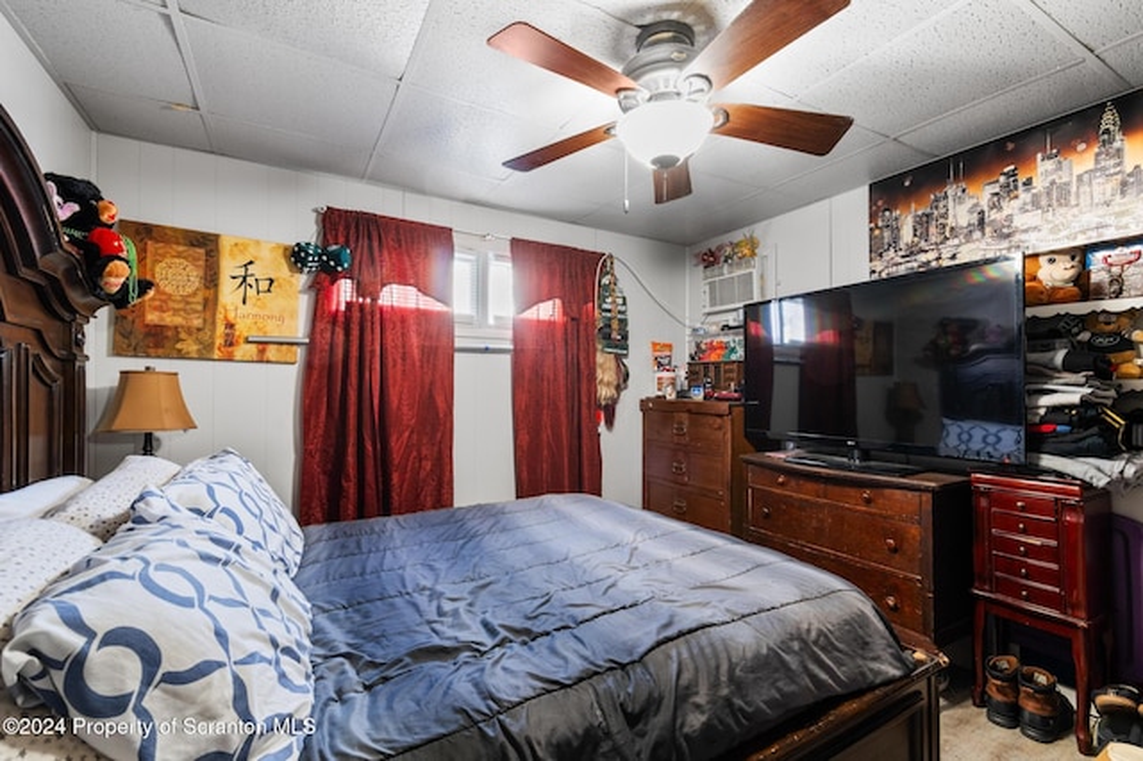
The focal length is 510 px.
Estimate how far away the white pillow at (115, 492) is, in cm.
124.4
